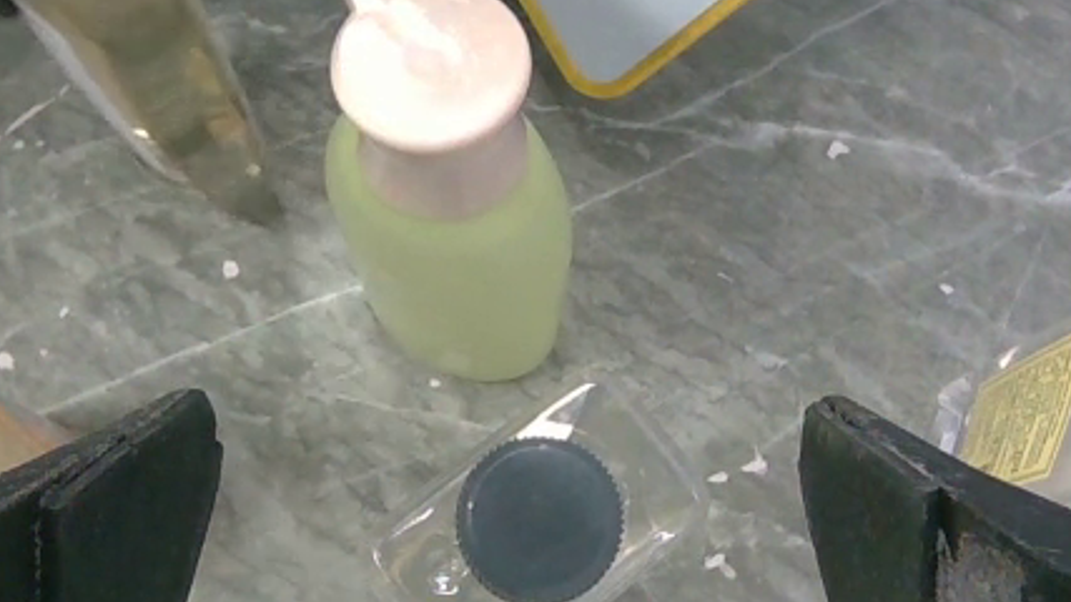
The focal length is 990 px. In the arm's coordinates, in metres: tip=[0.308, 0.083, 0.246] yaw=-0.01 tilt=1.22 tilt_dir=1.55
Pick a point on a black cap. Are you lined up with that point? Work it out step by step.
Black cap: pixel (540, 502)
Spot straight below the gripper: (520, 470)
Error right in the image ≈ 0.004 m
Error up in the image ≈ -0.007 m
Image right, in the arm's axes = (cos(yaw), sin(yaw)) = (cos(-0.01), sin(-0.01)) = (1.000, -0.010)
Image up, in the arm's axes = (-sin(yaw), cos(yaw)) = (0.010, 1.000)
Move = error right × image right + error up × image up = 0.004 × (1.000, -0.010) + (-0.007) × (0.010, 1.000) = (0.004, -0.007) m
New position = tip + move = (0.308, 0.083) + (0.004, -0.007) = (0.312, 0.076) m
Distance to move = √(0.004² + (-0.007)²) = 0.008 m
Lined up (within 0.02 m)? 0.008 < 0.02, so yes
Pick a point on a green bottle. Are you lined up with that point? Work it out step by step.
Green bottle: pixel (445, 194)
Spot straight below the gripper: (520, 470)
Error right in the image ≈ -0.021 m
Error up in the image ≈ 0.074 m
Image right, in the arm's axes = (cos(yaw), sin(yaw)) = (cos(-0.01), sin(-0.01)) = (1.000, -0.010)
Image up, in the arm's axes = (-sin(yaw), cos(yaw)) = (0.010, 1.000)
Move = error right × image right + error up × image up = -0.021 × (1.000, -0.010) + 0.074 × (0.010, 1.000) = (-0.020, 0.074) m
New position = tip + move = (0.308, 0.083) + (-0.020, 0.074) = (0.288, 0.157) m
Distance to move = √((-0.020)² + 0.074²) = 0.077 m
Lined up (within 0.02 m)? 0.077 ≥ 0.02, so no
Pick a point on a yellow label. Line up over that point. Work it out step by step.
Yellow label: pixel (1019, 415)
Spot straight below the gripper: (520, 470)
Error right in the image ≈ 0.159 m
Error up in the image ≈ 0.035 m
Image right, in the arm's axes = (cos(yaw), sin(yaw)) = (cos(-0.01), sin(-0.01)) = (1.000, -0.010)
Image up, in the arm's axes = (-sin(yaw), cos(yaw)) = (0.010, 1.000)
Move = error right × image right + error up × image up = 0.159 × (1.000, -0.010) + 0.035 × (0.010, 1.000) = (0.159, 0.033) m
New position = tip + move = (0.308, 0.083) + (0.159, 0.033) = (0.467, 0.116) m
Distance to move = √(0.159² + 0.033²) = 0.162 m
Lined up already (within 0.02 m)? 0.162 ≥ 0.02, so no
